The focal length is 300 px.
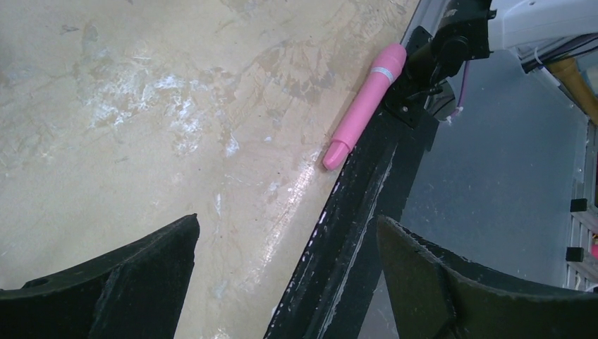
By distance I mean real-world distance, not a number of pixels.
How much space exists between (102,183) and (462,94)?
1.857 ft

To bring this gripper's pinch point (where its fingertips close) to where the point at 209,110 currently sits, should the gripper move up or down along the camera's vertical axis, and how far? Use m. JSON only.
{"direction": "up", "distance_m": 0.097}

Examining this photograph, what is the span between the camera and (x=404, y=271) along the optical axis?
10.8 centimetres

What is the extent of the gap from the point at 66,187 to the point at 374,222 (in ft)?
1.160

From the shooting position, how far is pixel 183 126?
344 mm

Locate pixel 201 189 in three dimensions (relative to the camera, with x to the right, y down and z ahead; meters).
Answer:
(-0.114, 0.019, 0.337)

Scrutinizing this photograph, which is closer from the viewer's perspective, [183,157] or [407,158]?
[183,157]

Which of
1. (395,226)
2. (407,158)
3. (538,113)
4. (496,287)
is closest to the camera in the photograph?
(496,287)

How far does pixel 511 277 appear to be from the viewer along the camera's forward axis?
3.02 inches

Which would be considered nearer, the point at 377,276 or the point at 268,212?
the point at 268,212

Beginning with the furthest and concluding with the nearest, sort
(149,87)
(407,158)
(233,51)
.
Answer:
(407,158), (233,51), (149,87)

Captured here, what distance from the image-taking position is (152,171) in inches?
12.59

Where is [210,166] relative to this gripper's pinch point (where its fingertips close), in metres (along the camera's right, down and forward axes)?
(-0.099, -0.031, 0.198)

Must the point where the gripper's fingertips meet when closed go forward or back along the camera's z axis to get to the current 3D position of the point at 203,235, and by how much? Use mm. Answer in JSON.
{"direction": "forward", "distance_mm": 180}

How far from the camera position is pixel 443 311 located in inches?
3.10

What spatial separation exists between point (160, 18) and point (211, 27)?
0.059 metres

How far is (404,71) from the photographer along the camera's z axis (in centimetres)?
49.4

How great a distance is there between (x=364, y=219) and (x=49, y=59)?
399 mm

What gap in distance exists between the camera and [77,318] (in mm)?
67

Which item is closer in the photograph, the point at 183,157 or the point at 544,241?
the point at 183,157

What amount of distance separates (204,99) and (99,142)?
119 mm

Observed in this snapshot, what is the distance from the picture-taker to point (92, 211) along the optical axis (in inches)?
11.41

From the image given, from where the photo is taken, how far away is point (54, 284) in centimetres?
7.0

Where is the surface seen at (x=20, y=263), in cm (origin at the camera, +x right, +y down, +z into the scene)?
(-24.6, 7.9, 26.1)

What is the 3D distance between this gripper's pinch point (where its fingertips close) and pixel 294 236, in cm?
23.1

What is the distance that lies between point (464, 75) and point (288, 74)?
0.349m

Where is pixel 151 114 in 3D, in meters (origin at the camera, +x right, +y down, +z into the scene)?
(-0.167, -0.063, 0.331)
